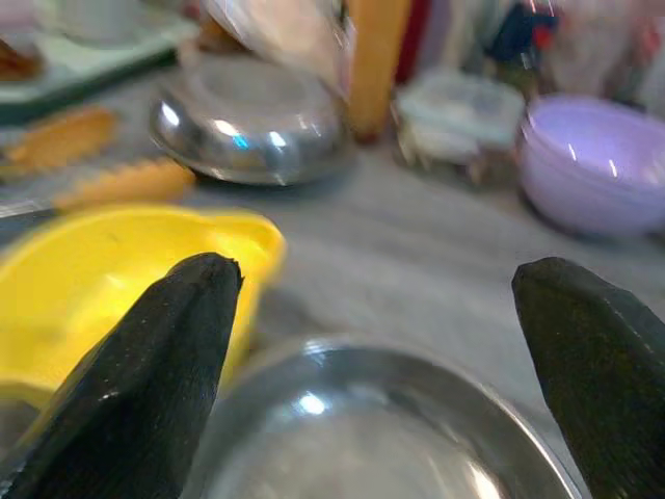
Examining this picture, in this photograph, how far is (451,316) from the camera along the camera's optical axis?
0.257 metres

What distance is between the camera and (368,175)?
0.380 meters

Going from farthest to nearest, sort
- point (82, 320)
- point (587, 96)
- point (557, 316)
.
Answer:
point (587, 96), point (82, 320), point (557, 316)

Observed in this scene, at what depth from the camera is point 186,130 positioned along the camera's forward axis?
0.313 meters

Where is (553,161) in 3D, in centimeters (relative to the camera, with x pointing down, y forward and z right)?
(-6.3, 31.8, 16.6)

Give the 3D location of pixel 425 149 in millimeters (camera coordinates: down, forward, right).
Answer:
(-86, 381, 83)

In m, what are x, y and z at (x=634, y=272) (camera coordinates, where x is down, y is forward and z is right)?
(0.022, 0.324, 0.231)

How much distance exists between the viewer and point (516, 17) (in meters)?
0.484

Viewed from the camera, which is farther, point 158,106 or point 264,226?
point 158,106

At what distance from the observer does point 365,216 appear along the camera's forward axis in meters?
0.329

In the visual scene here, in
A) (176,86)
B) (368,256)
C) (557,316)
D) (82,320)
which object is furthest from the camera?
(176,86)

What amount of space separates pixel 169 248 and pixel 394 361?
0.128 metres

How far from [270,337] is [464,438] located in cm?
10.5

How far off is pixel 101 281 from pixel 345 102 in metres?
0.280

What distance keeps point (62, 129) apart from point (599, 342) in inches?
14.60

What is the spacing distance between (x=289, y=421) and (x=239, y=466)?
0.98 inches

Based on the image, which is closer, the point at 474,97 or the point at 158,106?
the point at 158,106

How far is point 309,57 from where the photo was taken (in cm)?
40.6

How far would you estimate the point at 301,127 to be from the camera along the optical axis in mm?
331

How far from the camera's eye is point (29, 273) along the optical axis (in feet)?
0.583

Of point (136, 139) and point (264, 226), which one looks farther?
point (136, 139)

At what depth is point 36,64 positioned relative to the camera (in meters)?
0.391
